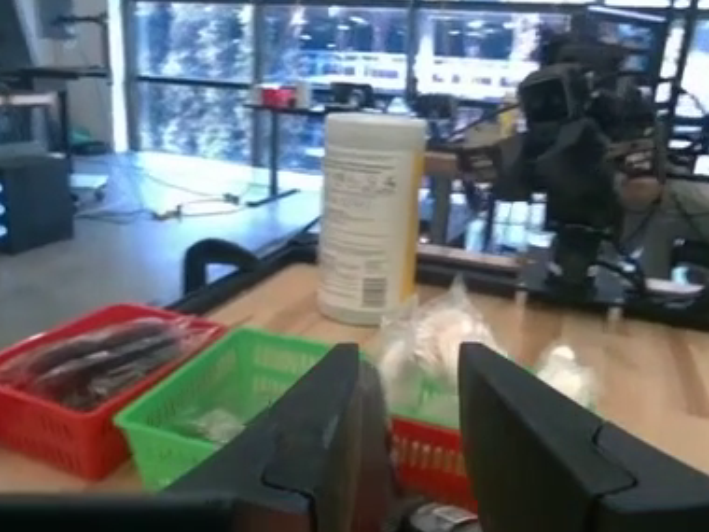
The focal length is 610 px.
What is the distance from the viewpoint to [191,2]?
5178 mm

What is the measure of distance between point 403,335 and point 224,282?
0.369 m

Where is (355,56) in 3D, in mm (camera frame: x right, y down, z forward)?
(9, -1697, 4884)

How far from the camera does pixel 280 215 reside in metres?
4.531

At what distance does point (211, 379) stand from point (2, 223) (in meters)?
3.558

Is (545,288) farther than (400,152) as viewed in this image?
Yes

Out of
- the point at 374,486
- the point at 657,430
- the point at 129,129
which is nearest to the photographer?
the point at 374,486

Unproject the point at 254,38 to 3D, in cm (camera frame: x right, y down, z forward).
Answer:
(-84.1, -192.1, 507.7)

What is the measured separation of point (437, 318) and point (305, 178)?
189.93 inches

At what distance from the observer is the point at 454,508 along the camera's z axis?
1.079ft

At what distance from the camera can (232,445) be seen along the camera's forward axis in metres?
0.068

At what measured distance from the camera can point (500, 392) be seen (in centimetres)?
8.3

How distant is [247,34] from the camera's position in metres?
5.094

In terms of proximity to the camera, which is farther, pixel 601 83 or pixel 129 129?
pixel 129 129

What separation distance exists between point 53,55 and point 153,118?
108.2cm

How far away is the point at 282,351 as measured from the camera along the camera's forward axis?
0.471 metres

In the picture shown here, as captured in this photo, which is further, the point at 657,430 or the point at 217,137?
the point at 217,137

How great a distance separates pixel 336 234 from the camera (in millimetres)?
626

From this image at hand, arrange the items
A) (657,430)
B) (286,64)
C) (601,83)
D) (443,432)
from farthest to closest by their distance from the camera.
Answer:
(286,64)
(601,83)
(657,430)
(443,432)

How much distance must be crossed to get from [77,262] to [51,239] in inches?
17.51

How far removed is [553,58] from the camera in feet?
1.932

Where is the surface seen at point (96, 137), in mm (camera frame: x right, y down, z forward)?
(-2245, -1119, 5247)

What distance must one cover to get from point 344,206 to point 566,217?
27.7 centimetres
